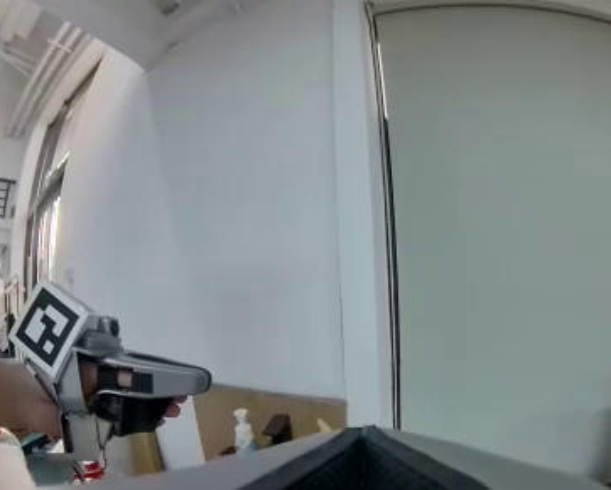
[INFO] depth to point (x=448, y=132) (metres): 0.806
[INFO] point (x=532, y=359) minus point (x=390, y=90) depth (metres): -0.389
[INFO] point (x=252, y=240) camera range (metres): 0.833
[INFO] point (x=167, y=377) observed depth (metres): 0.209
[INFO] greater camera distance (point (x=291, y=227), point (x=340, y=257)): point (x=291, y=227)
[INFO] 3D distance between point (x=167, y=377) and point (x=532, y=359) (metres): 0.934
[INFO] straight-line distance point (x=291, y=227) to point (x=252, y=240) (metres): 0.142
